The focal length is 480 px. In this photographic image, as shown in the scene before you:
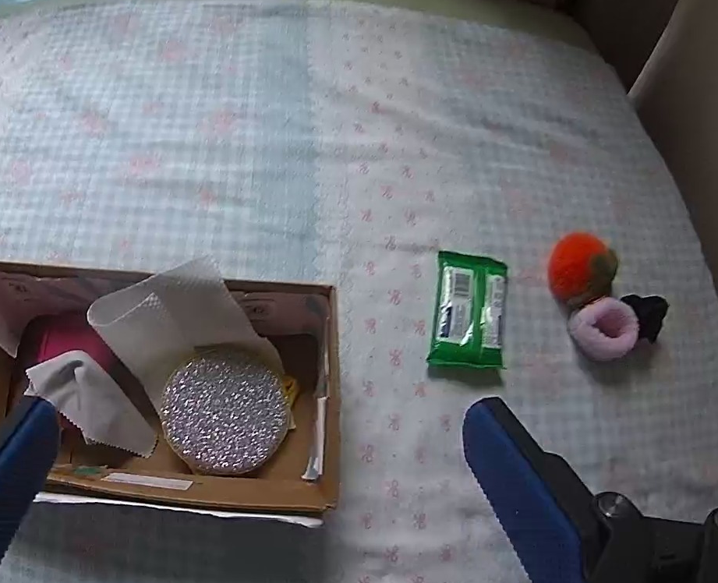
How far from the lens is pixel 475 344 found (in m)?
0.426

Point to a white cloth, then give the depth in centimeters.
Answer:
[172, 319], 34.6 centimeters

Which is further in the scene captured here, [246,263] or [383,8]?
[383,8]

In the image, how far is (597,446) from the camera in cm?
42.0

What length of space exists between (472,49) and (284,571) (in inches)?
26.43

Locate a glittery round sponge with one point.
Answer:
(223, 416)

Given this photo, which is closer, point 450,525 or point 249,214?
point 450,525

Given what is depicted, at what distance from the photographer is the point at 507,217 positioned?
0.509 metres

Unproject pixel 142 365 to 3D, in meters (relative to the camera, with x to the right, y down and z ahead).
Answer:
(-0.173, 0.062, 0.358)

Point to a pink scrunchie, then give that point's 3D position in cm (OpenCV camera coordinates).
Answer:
(605,330), at (25.1, 4.1, 43.8)

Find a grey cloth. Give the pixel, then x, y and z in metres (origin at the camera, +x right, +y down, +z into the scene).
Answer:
(94, 397), at (-0.206, 0.088, 0.334)

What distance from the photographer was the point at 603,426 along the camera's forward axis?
16.86 inches

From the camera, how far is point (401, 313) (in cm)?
45.1

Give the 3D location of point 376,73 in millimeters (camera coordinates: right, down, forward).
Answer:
(32, -274, 568)

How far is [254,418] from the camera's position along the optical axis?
377 mm

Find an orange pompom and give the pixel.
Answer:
(580, 268)

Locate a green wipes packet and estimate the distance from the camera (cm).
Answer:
(468, 319), 43.8 cm

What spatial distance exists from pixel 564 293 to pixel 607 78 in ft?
1.414

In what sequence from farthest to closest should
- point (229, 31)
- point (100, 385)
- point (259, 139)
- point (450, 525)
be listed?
point (229, 31) > point (259, 139) > point (450, 525) > point (100, 385)

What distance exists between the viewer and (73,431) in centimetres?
35.6

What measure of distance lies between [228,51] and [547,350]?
0.525 m

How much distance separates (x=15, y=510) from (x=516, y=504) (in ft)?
0.344

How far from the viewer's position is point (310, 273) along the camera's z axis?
0.455 meters
